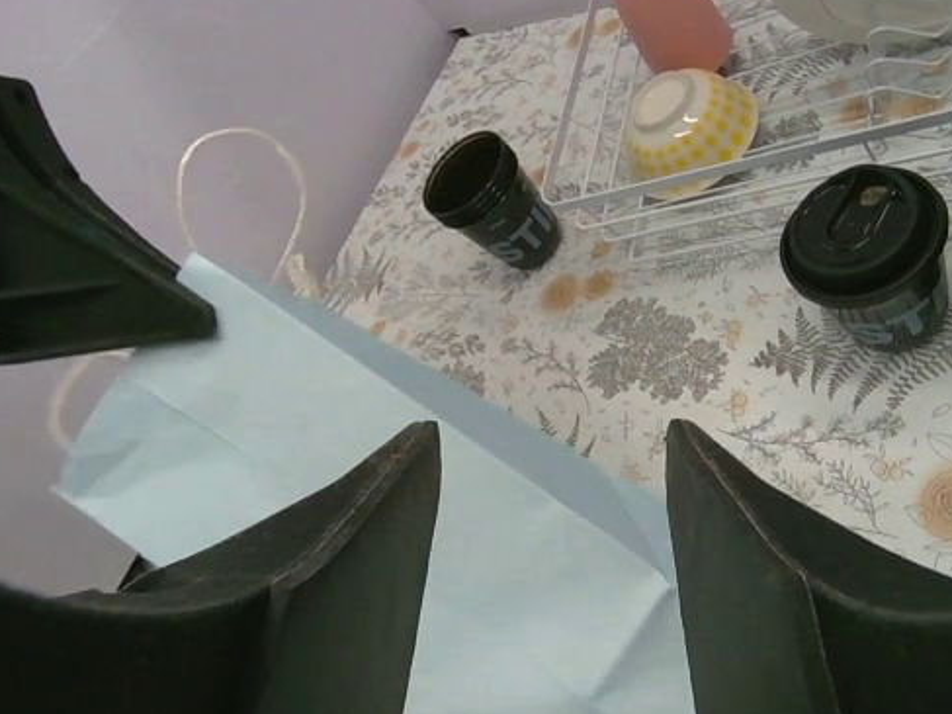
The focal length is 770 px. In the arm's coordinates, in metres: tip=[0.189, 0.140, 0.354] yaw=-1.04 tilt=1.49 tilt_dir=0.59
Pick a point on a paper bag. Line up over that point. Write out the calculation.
Paper bag: at (550, 693)
Where the gripper would land: (933, 702)
Error right in the picture ≈ -0.099 m
Error up in the picture ≈ -0.015 m
Picture right, in the arm's axes = (cos(yaw), sin(yaw)) = (cos(-1.04), sin(-1.04)) = (0.506, -0.862)
Picture up, in the arm's axes = (-sin(yaw), cos(yaw)) = (0.862, 0.506)
Move = error right × picture right + error up × picture up = -0.099 × (0.506, -0.862) + (-0.015) × (0.862, 0.506) = (-0.063, 0.078) m
New position = tip + move = (0.189, 0.140) + (-0.063, 0.078) = (0.126, 0.218) m
Distance to move = √((-0.063)² + 0.078²) = 0.100 m
Lined up already (within 0.02 m)? 0.100 ≥ 0.02, so no
